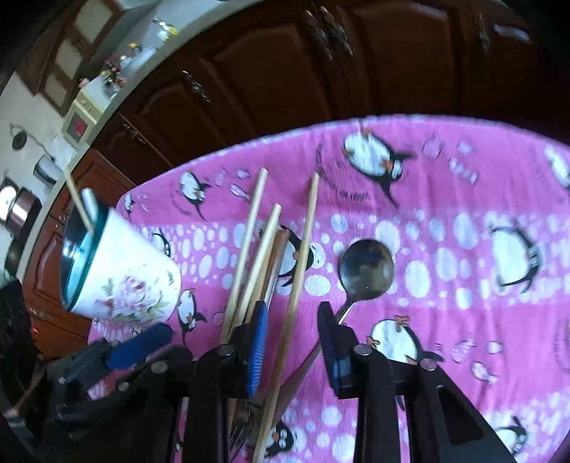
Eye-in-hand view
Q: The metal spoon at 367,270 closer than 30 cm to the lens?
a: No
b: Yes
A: b
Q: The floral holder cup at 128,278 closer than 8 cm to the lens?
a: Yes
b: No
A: b
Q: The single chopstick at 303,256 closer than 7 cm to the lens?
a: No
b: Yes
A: a
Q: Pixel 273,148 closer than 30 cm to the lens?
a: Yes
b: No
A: a
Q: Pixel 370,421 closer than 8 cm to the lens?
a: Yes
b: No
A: a
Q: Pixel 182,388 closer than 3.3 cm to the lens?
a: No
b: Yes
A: a
